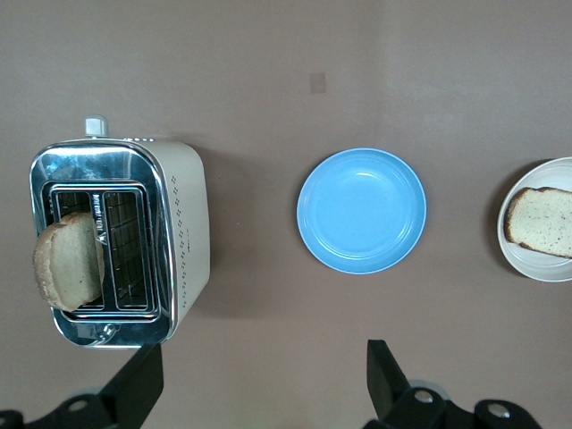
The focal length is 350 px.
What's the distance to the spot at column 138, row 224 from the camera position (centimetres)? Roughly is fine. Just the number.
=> 41
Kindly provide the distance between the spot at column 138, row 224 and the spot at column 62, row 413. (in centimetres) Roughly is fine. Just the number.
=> 33
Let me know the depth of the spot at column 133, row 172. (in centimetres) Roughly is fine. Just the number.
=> 37
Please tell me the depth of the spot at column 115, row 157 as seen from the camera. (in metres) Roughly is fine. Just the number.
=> 0.36
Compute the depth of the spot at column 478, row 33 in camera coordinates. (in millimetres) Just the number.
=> 496
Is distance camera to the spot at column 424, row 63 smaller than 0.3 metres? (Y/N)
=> N
